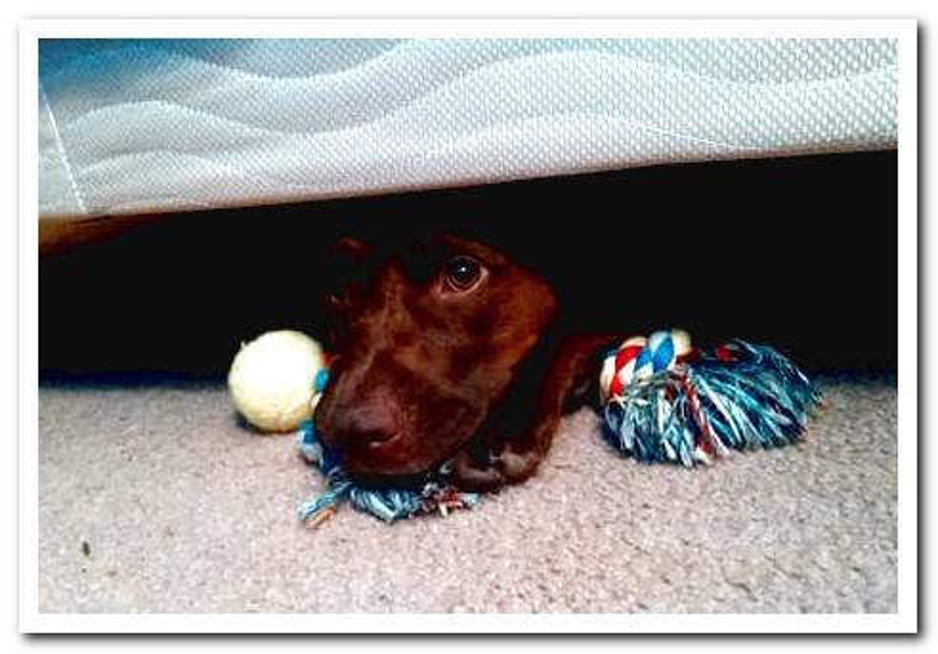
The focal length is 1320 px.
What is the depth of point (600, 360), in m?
0.828
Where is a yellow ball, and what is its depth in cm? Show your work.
Location: (276, 379)
Endpoints: (256, 427), (295, 331)
Span in the image = sqrt((295 - 256)**2 + (427 - 331)**2) = 104 px
Actual span ~ 6.5 cm
Depth = focal length * actual span / span in the image = 1320 * 6.5 / 104 = 82.5 cm
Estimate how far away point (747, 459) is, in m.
0.731
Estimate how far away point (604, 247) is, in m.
0.860
